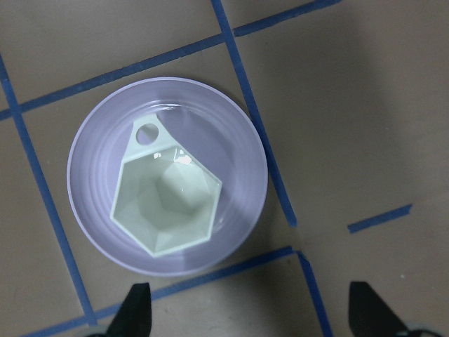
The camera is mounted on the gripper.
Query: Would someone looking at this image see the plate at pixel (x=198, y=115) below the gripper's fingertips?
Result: No
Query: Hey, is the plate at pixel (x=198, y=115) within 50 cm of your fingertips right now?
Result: Yes
